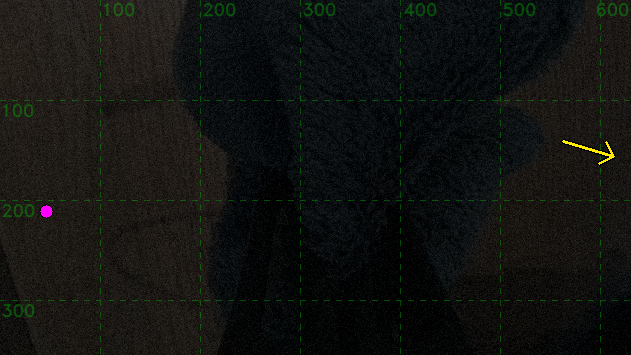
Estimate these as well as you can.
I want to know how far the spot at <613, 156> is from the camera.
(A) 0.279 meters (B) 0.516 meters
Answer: B
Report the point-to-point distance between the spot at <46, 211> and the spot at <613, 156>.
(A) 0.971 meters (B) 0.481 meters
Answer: B
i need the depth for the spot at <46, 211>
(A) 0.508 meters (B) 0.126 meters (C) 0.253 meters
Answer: A
